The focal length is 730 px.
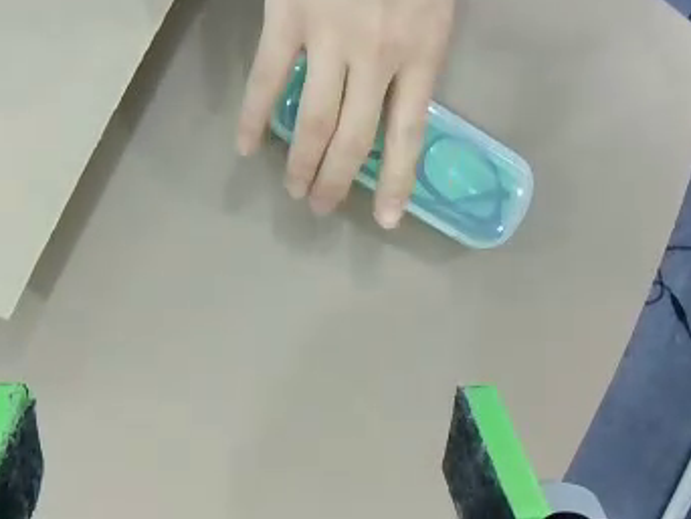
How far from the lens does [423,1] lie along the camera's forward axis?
32.5 cm

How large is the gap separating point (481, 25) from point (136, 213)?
243 mm

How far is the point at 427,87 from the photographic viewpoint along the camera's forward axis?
1.129ft

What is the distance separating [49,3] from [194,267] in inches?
6.48

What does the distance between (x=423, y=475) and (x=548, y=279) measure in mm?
144

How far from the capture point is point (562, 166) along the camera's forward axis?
456 mm

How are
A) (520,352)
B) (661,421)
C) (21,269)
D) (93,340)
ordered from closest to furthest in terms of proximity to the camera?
(21,269) < (93,340) < (520,352) < (661,421)

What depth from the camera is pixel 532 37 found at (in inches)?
17.77

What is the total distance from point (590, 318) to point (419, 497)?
15.9 cm

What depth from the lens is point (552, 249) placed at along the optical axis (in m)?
0.454

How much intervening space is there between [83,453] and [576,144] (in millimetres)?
359

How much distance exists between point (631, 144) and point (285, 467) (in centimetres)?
30.7

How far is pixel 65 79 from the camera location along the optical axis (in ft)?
1.098

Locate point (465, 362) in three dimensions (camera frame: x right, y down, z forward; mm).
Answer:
(74, 63, 441)

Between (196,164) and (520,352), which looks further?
(520,352)

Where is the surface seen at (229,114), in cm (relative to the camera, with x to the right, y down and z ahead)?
(-6.5, -8.3, 40.6)

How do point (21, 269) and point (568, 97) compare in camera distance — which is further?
point (568, 97)

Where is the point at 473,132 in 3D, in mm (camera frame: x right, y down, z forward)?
(75, -73, 415)

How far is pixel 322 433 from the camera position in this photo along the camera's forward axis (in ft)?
1.380

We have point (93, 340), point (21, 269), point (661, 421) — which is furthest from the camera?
point (661, 421)

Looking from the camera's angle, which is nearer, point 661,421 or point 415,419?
point 415,419

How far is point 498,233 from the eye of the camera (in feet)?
1.386

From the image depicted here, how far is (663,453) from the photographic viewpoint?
4.877 feet
